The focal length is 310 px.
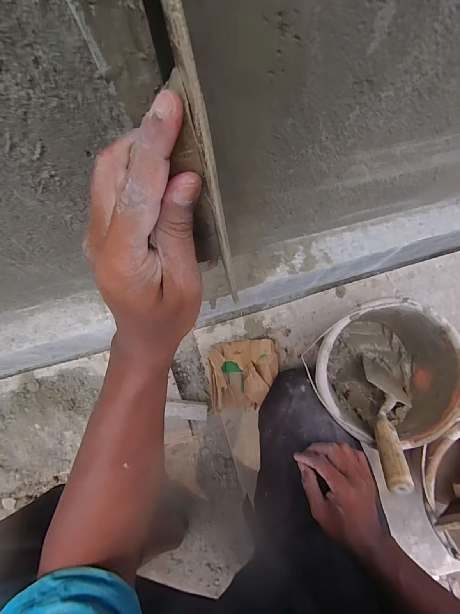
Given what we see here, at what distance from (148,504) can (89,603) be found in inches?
2.60

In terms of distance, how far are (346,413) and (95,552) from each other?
0.433 m

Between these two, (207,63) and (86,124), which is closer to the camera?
(207,63)

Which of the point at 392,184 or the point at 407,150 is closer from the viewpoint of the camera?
the point at 407,150

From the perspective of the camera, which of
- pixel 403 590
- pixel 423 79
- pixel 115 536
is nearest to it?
pixel 423 79

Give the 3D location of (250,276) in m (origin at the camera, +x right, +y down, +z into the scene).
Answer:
(0.033, -0.049, 0.495)

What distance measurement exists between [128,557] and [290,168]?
36.6 cm

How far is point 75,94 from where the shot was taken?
0.563 feet

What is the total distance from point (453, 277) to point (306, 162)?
1.763ft

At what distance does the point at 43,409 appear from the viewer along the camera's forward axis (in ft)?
2.106

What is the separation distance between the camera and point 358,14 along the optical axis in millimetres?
167

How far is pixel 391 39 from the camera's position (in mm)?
186

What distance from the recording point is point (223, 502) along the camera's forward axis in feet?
2.196

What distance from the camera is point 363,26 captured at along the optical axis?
0.174 metres

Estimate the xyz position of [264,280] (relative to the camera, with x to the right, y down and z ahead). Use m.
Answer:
(0.054, -0.041, 0.494)

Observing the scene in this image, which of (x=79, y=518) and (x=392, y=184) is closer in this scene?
(x=79, y=518)

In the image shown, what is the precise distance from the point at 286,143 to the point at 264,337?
0.454 m

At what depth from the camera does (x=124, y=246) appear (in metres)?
0.155

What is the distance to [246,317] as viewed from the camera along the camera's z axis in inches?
26.20

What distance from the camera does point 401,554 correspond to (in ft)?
1.241

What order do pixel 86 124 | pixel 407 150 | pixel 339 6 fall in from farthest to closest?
pixel 407 150, pixel 86 124, pixel 339 6

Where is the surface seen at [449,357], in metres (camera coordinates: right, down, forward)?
(0.367, 0.084, 0.518)

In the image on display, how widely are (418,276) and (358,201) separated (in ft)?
1.099
